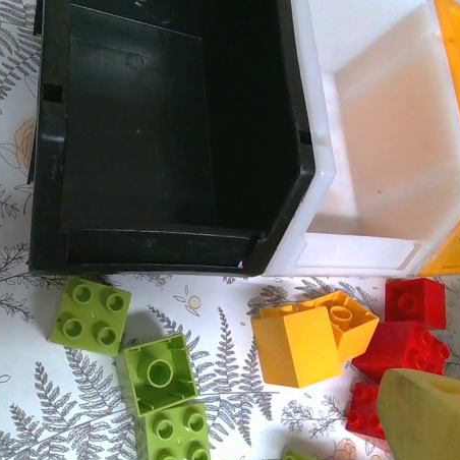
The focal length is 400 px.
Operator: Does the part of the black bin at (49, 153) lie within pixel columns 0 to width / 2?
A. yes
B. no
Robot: A
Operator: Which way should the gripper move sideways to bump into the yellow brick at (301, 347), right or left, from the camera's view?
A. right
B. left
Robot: A
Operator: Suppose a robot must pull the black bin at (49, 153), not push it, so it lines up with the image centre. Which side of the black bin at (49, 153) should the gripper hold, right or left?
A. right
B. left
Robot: A
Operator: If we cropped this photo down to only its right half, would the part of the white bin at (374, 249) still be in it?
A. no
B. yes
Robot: B
